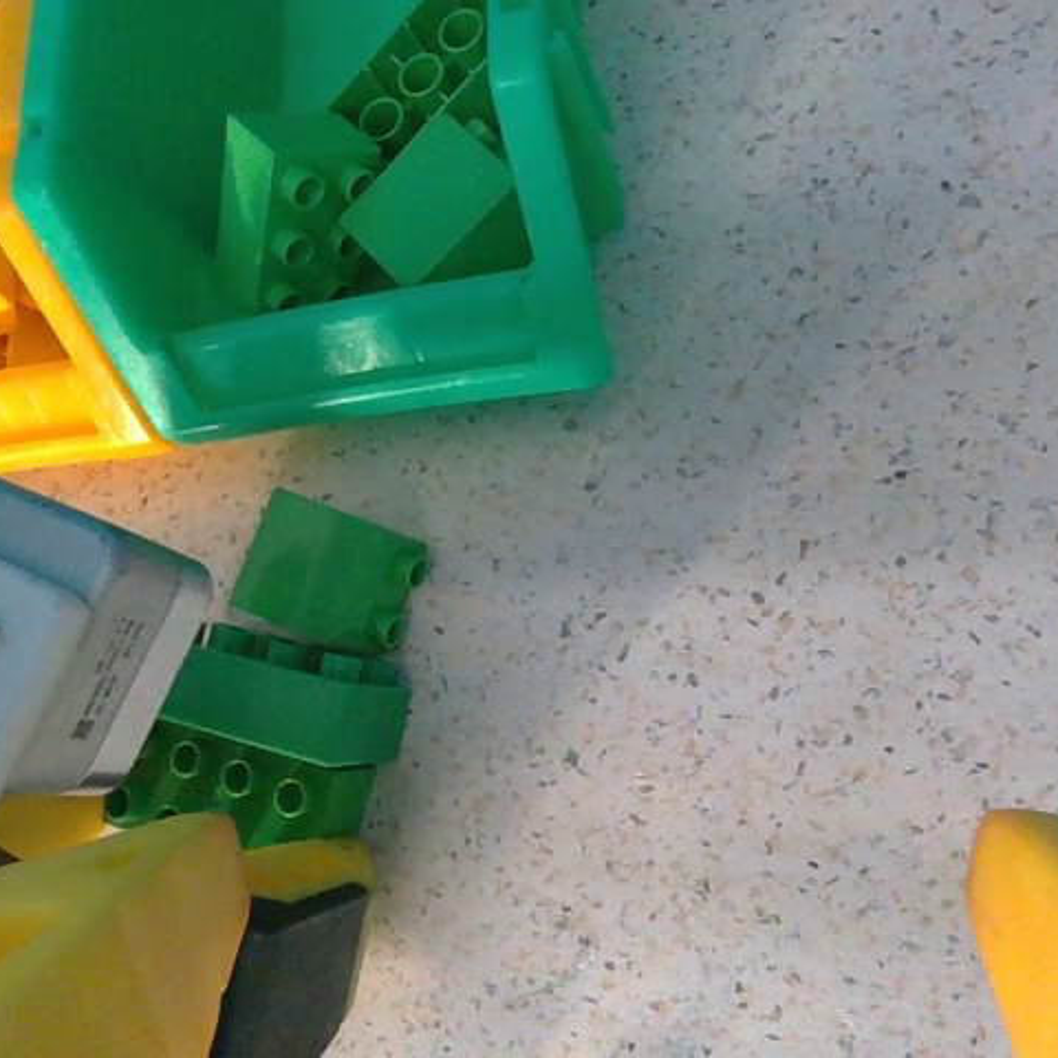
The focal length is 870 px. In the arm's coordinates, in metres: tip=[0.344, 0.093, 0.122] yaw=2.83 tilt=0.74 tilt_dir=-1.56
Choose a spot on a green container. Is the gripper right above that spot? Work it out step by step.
Green container: at (135, 82)
Where the gripper would land: (739, 798)
Gap right in the image ≈ -0.130 m
Gap up in the image ≈ 0.171 m
Image right, in the arm's axes = (cos(yaw), sin(yaw)) = (cos(2.83), sin(2.83)) = (-0.952, 0.307)
Image up, in the arm's axes = (-sin(yaw), cos(yaw)) = (-0.307, -0.952)
Move = gap right × image right + gap up × image up = -0.130 × (-0.952, 0.307) + 0.171 × (-0.307, -0.952) = (0.071, -0.203) m
Target = tip + move = (0.344, 0.093) + (0.071, -0.203) = (0.415, -0.110) m
Distance to move = √(0.071² + (-0.203)²) = 0.215 m
Lined up (within 0.02 m)? 0.215 ≥ 0.02, so no
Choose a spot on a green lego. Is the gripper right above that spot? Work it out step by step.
Green lego: at (327, 574)
Where the gripper would land: (739, 798)
Gap right in the image ≈ -0.094 m
Gap up in the image ≈ 0.053 m
Image right, in the arm's axes = (cos(yaw), sin(yaw)) = (cos(2.83), sin(2.83)) = (-0.952, 0.307)
Image up, in the arm's axes = (-sin(yaw), cos(yaw)) = (-0.307, -0.952)
Move = gap right × image right + gap up × image up = -0.094 × (-0.952, 0.307) + 0.053 × (-0.307, -0.952) = (0.073, -0.079) m
Target = tip + move = (0.344, 0.093) + (0.073, -0.079) = (0.417, 0.014) m
Distance to move = √(0.073² + (-0.079)²) = 0.108 m
Lined up (within 0.02 m)? 0.108 ≥ 0.02, so no
